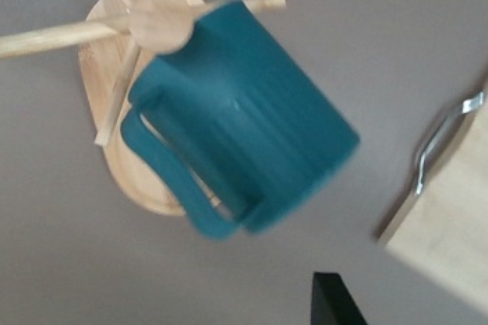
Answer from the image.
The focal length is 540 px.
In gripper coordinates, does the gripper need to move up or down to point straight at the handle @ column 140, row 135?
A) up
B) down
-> A)
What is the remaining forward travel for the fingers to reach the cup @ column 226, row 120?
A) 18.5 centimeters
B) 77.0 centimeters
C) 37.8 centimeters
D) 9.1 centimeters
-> D)
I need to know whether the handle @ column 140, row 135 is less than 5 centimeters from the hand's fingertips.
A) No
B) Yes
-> A)
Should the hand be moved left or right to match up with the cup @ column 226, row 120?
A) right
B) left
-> A)
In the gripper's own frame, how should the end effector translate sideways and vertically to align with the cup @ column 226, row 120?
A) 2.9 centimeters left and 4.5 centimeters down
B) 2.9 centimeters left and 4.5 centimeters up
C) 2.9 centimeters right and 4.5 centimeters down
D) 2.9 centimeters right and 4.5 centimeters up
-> D)
